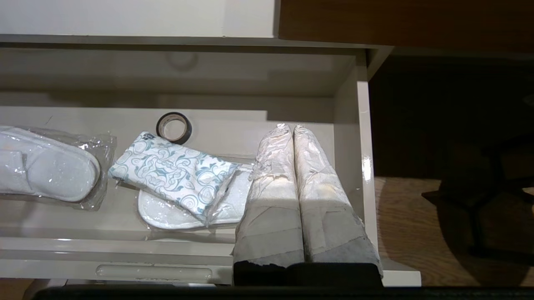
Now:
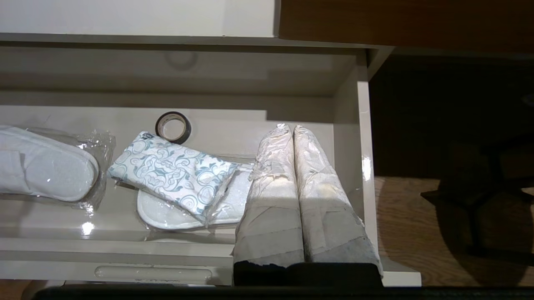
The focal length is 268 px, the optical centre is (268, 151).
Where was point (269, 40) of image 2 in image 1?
[269, 40]
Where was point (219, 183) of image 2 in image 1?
[220, 183]
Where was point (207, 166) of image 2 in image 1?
[207, 166]
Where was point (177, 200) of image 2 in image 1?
[178, 200]
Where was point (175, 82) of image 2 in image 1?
[176, 83]
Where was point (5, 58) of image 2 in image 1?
[7, 59]
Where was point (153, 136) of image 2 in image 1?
[154, 136]
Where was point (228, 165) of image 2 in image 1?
[229, 165]
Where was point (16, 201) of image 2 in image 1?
[18, 202]
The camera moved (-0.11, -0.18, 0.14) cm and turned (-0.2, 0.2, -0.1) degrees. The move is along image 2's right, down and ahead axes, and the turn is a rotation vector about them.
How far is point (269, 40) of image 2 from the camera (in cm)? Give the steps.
In image 1: (269, 40)
Lens distortion: small
With the camera's turn undone = (269, 40) rotated by (0.2, -0.2, 0.1) degrees = (268, 39)
Shift in x = 268 - 269 = -1 px, too small to triangulate
Estimated depth ≈ 34.3 cm
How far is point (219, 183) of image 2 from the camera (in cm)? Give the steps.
In image 1: (220, 183)
Lens distortion: small
With the camera's turn undone = (220, 183) rotated by (0.2, -0.2, 0.1) degrees = (219, 182)
Shift in y = 182 - 183 = -1 px, too small to triangulate
Estimated depth ≈ 41.8 cm
